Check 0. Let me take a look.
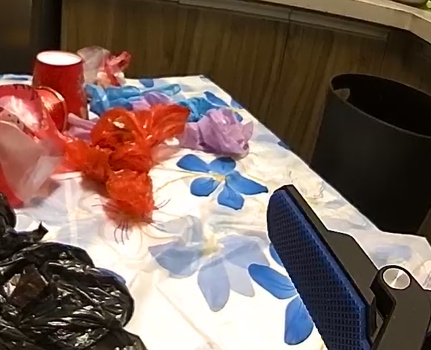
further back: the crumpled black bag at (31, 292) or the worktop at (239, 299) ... The worktop
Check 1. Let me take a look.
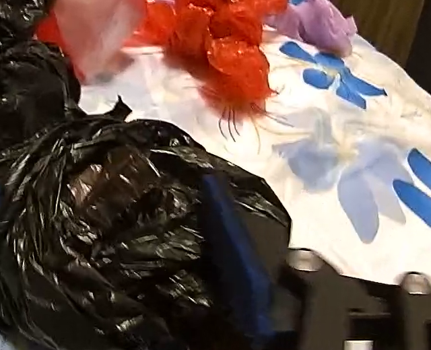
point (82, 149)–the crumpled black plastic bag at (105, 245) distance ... 0.028 m
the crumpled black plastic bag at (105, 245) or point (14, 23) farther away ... Point (14, 23)
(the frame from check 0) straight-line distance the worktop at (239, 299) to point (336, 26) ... 0.880 m
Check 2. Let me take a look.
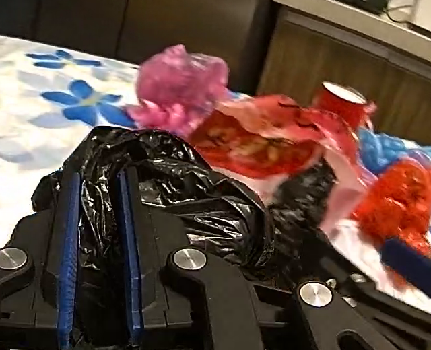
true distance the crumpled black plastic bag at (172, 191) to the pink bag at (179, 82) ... 0.262 m
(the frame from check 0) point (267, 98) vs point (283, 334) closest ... Point (283, 334)
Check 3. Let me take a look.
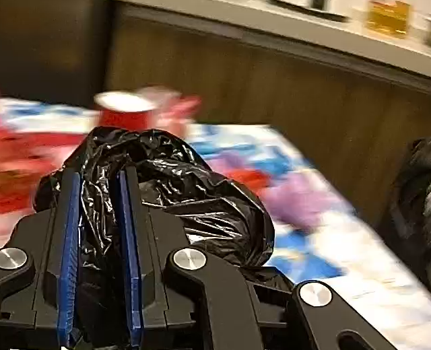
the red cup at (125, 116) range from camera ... 0.362 m
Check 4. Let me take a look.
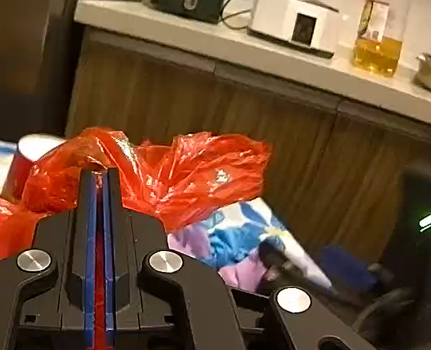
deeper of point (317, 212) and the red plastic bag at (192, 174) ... Point (317, 212)
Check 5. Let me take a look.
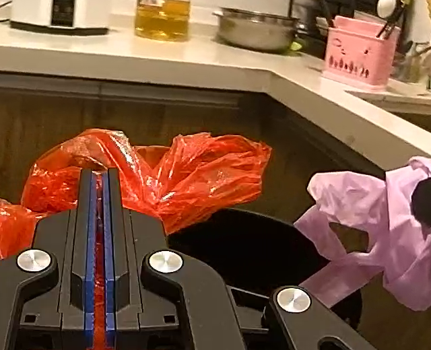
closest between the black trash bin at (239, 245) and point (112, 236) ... Point (112, 236)
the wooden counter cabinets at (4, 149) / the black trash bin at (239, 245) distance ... 0.547 m
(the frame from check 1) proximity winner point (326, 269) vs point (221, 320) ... Point (326, 269)
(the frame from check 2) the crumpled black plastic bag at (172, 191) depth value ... 0.137 m
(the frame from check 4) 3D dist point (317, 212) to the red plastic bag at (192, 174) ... 0.853 m
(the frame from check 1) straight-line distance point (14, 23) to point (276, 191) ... 0.144 m
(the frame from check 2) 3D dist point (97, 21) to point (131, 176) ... 1.107 m
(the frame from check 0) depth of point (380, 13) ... 0.956 m
